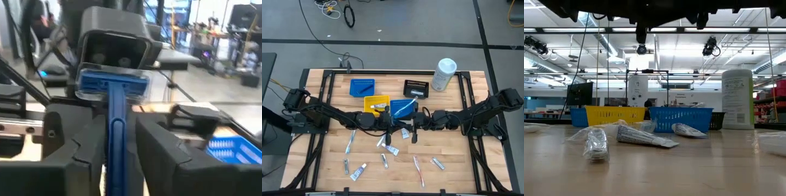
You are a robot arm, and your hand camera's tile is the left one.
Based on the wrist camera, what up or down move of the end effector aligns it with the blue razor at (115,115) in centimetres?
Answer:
0.8 centimetres up.
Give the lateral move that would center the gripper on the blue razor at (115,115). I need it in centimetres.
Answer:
0.5 centimetres to the left.
